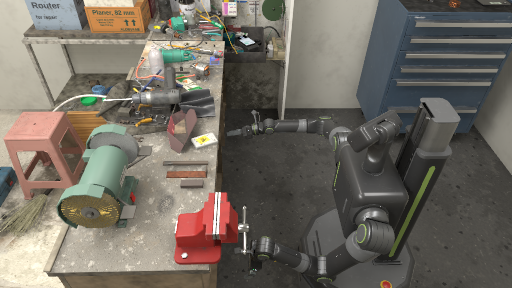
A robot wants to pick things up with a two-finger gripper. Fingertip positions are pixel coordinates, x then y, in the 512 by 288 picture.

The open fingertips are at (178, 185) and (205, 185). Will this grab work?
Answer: Yes

